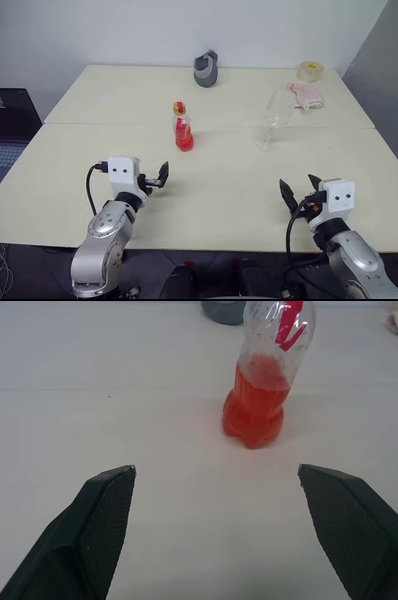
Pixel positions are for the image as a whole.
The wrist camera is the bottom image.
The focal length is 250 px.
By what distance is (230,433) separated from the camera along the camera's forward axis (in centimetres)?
25.8

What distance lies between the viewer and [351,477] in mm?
80

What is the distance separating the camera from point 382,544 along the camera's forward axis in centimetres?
5.9

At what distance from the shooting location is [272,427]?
240mm

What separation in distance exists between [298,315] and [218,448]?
0.438 ft

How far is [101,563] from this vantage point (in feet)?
0.224

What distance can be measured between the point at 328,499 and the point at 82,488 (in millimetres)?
79

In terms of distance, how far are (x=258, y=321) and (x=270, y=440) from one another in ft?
0.375

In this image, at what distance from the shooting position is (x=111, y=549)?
2.95 inches

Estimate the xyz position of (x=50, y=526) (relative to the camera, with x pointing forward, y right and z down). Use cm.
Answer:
(6.3, -3.9, 1.9)

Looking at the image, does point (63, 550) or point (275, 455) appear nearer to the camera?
point (63, 550)

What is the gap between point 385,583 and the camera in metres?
0.061

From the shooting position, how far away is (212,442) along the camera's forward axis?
0.258 m

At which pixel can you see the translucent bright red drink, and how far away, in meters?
(254,410), 0.225 meters

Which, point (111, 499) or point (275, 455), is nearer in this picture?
point (111, 499)

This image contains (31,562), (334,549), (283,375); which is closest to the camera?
(31,562)

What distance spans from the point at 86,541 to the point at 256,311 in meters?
0.189

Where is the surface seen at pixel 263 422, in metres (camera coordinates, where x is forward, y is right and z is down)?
(0.232, 0.061, -0.029)
